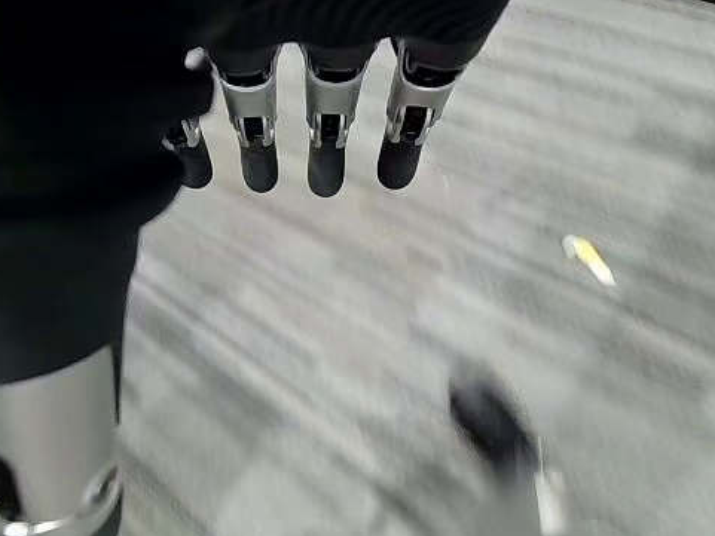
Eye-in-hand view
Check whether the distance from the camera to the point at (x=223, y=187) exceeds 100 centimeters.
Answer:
No.
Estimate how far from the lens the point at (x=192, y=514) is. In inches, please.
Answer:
25.3 inches.
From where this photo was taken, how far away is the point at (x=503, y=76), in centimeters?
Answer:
79.5 centimeters.
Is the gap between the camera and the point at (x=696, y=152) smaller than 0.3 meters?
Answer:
No.
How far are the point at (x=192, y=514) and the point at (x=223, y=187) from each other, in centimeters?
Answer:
52.2 centimeters.
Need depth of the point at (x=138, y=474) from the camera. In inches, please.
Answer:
26.3 inches.
